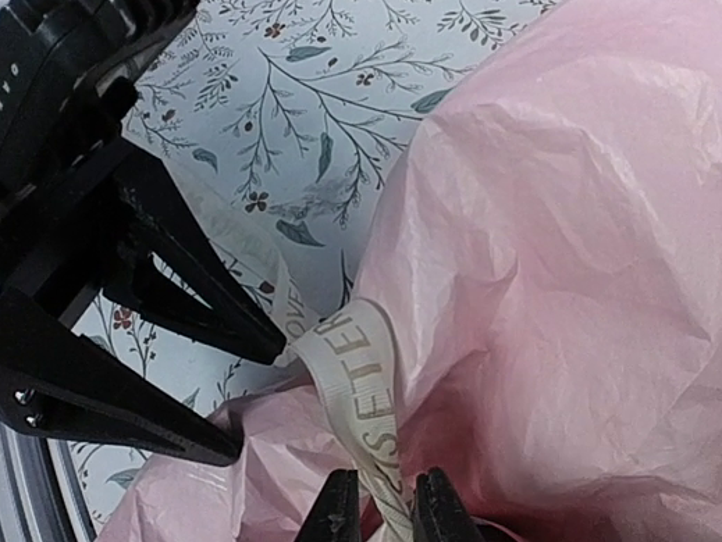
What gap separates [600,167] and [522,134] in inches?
0.74

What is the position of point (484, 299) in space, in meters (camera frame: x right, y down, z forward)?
(0.031, 0.007, 0.114)

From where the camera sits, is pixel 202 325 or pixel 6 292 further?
pixel 202 325

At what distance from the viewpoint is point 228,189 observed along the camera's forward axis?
269mm

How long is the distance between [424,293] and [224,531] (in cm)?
9.4

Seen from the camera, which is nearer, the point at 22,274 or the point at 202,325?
the point at 22,274

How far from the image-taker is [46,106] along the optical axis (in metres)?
0.063

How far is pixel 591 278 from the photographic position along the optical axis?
9.5 cm

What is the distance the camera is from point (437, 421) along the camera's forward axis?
11.8cm

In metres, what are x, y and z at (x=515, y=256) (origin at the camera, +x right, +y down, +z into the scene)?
(0.037, -0.003, 0.111)

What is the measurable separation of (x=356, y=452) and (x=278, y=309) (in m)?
0.128

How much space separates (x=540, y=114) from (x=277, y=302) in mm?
163

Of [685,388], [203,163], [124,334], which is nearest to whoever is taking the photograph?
[685,388]

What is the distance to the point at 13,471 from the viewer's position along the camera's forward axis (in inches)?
8.87

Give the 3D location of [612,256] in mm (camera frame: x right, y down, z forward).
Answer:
(52, -3, 88)

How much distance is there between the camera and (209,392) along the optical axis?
21.7cm

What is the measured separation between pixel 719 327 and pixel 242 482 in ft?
0.402

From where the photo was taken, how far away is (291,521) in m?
0.122

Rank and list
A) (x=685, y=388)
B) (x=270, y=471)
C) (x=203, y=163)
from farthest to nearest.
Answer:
(x=203, y=163), (x=270, y=471), (x=685, y=388)

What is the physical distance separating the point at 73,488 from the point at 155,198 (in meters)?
0.195

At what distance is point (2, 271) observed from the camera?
0.311 feet

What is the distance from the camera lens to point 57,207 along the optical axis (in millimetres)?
112

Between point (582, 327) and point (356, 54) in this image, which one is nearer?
point (582, 327)
